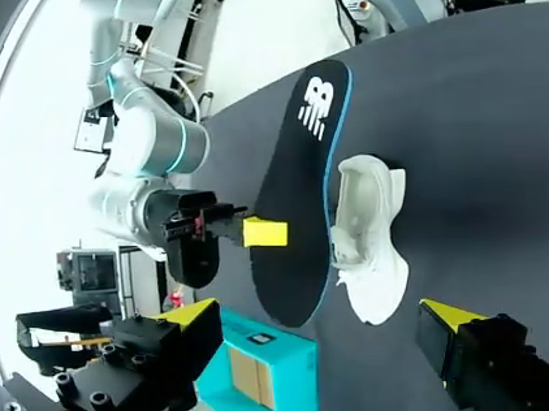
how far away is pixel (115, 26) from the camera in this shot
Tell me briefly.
Approximately 14.8 inches.
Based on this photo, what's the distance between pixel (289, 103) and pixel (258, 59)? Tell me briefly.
Somewhere around 85.4 inches.
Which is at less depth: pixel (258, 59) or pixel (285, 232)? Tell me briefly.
Looks like pixel (285, 232).
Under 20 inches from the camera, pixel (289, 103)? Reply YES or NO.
YES.
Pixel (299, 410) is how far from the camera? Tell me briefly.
19.7 inches.
